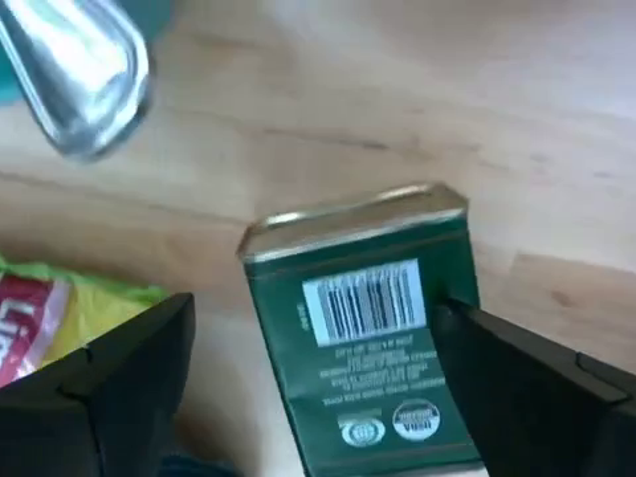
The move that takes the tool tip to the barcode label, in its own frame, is 1.6 cm to the right, 0.7 cm down and 0.2 cm forward.
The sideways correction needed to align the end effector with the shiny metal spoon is 3.8 cm to the left.
